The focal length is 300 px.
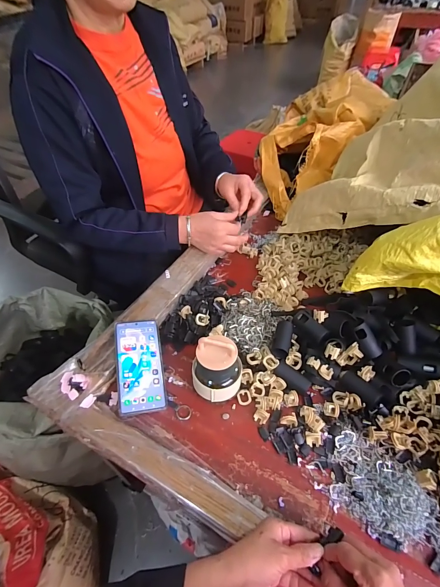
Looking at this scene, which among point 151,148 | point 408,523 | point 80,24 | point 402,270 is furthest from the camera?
point 151,148

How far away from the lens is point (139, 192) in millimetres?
685

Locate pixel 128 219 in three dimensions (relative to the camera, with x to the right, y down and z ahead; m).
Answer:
(-0.195, -0.152, 0.647)

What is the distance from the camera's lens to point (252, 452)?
0.432 m

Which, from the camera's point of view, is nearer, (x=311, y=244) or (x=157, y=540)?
(x=311, y=244)

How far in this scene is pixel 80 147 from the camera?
582 millimetres

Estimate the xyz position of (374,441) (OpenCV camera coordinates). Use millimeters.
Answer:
(233, 224, 437)

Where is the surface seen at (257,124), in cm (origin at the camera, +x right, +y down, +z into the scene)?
(21.8, -98.1, 187.5)

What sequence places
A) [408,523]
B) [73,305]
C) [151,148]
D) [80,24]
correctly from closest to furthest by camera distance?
1. [408,523]
2. [80,24]
3. [151,148]
4. [73,305]

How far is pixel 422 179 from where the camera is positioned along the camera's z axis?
54.6 cm

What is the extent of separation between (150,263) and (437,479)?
0.676 metres

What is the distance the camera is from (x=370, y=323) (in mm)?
523

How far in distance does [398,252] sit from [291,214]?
0.317 meters

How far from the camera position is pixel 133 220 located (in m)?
0.649

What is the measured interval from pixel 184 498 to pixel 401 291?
512 millimetres

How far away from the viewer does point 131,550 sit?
841 millimetres

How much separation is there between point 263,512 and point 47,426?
0.469 metres

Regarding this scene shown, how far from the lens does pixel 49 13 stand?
1.665 ft

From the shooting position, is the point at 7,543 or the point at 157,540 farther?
the point at 157,540

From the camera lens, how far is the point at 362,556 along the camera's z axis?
0.279 m

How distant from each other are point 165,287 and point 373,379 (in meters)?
0.417

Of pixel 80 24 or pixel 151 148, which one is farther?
pixel 151 148

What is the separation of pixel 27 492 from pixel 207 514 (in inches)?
24.90
